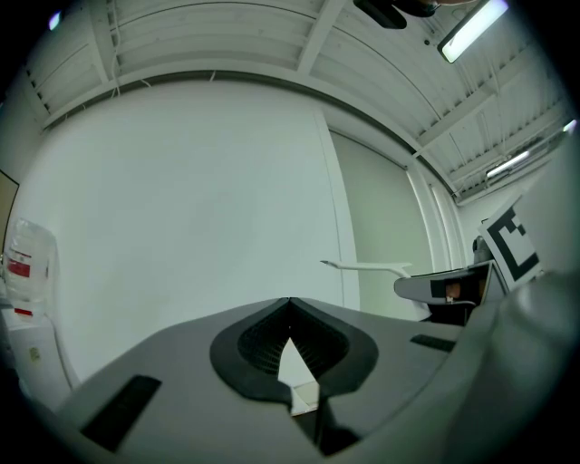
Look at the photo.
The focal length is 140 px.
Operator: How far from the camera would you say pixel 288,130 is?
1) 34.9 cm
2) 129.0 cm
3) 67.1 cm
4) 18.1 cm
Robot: 3
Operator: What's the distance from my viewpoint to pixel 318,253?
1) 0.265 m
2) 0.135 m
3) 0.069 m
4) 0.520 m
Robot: 4
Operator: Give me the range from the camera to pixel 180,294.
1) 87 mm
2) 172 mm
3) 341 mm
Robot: 3
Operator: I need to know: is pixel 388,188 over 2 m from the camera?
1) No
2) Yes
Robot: 1
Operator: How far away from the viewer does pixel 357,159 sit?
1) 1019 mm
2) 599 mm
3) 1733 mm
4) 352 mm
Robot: 1
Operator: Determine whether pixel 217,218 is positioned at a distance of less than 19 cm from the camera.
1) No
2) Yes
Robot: 1
